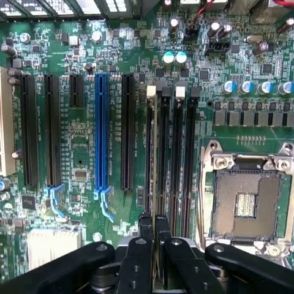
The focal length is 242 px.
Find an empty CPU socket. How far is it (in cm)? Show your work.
Pixel: (248, 202)
Endpoints: (244, 240), (249, 171)
Apparent size = √((249 − 244)² + (240 − 171)²) = 69 px
True size ≈ 5.7 cm
Distance from the camera = focal length × true size ÷ apparent size = 242 × 5.7 ÷ 69 = 20.0 cm
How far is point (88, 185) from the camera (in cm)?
20.3
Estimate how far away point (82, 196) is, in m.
0.205
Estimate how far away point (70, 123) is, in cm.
19.7
